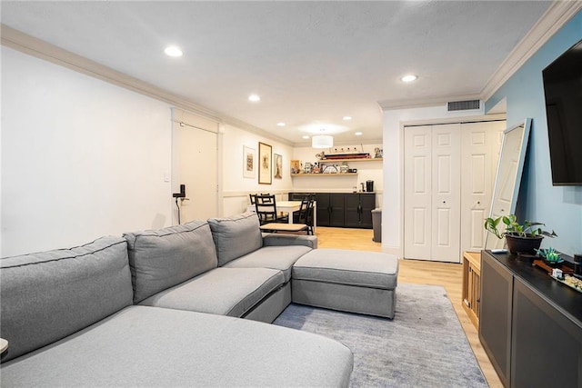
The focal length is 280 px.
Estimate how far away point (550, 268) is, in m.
1.57
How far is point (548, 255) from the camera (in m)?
1.64
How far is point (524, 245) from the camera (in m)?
1.86
